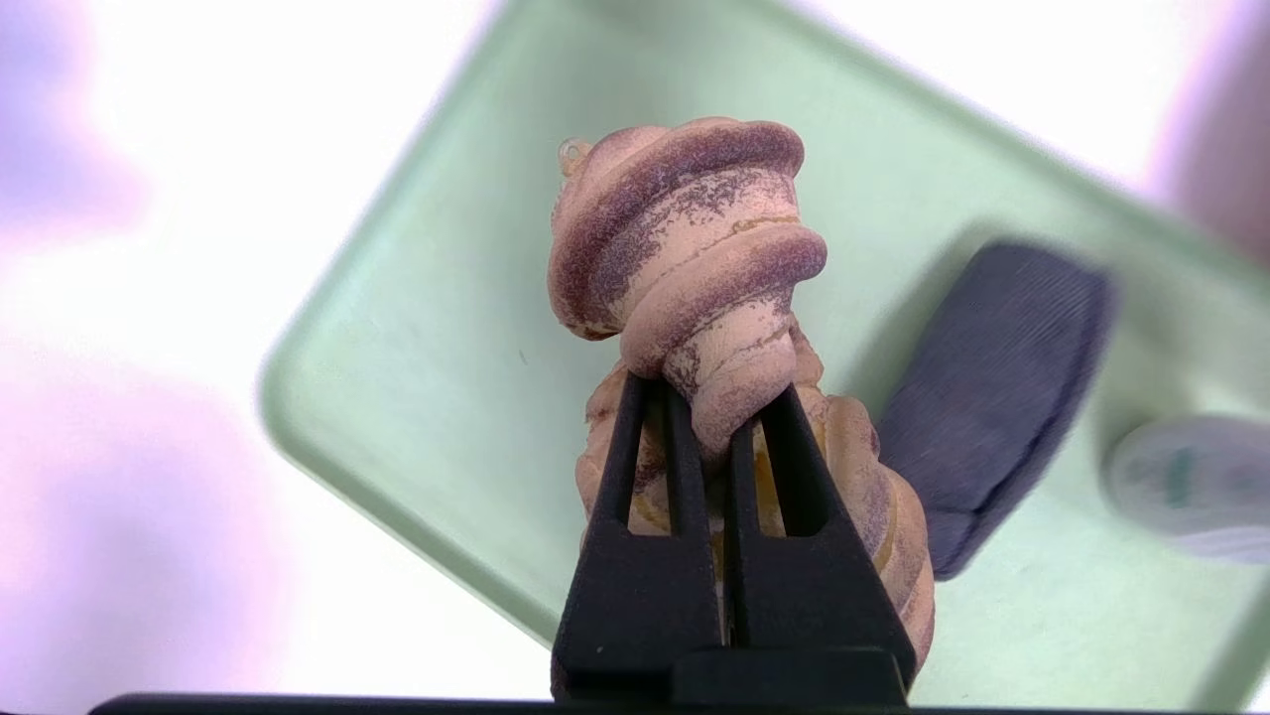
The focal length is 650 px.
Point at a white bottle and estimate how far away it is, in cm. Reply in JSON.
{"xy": [1188, 468], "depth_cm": 20.4}
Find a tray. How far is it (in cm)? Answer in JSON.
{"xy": [430, 383], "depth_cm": 27.6}
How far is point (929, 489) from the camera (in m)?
0.204
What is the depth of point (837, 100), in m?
0.274
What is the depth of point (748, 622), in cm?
6.9
